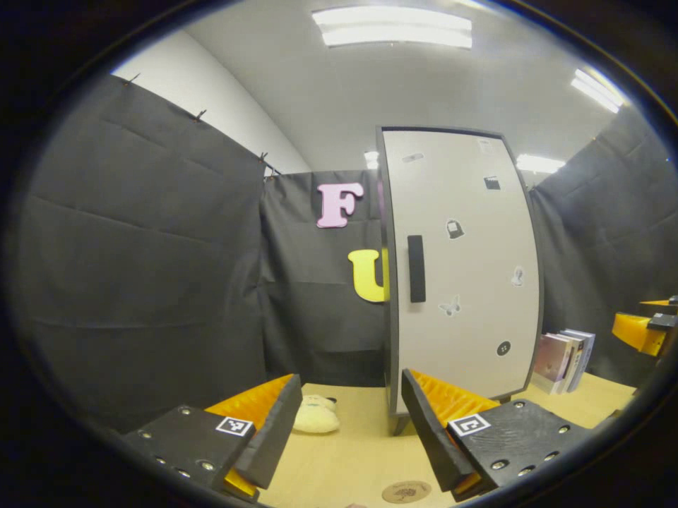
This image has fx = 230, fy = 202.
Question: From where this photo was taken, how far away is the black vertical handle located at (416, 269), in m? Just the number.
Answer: 0.428

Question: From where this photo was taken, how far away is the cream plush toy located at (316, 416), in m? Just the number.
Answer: 0.504

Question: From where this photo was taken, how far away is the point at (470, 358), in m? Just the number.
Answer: 0.392

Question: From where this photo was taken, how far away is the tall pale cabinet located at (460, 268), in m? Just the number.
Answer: 0.433

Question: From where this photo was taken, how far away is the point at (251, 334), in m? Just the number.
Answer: 1.071

